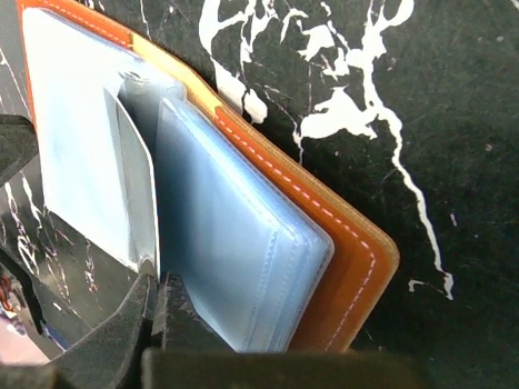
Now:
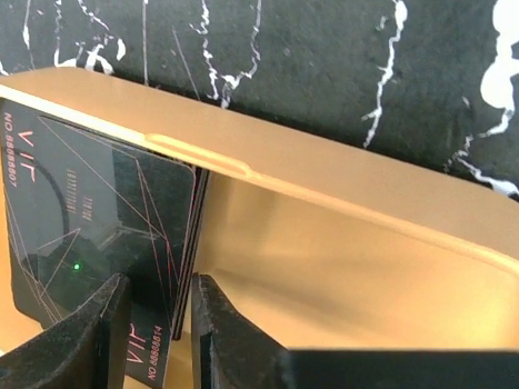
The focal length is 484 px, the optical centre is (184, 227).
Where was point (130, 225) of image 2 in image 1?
moved
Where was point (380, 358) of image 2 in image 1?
on the gripper
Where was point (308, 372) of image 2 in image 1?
on the gripper
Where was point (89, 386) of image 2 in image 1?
on the gripper
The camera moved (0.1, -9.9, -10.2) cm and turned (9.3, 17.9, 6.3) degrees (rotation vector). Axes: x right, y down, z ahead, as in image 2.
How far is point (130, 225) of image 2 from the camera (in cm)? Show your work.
Match in image 1: it moved, so can't triangulate
Depth ≈ 14.1 cm
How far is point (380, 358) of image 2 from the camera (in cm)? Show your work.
Match in image 1: it moves with the camera, so can't triangulate
Depth ≈ 3.4 cm
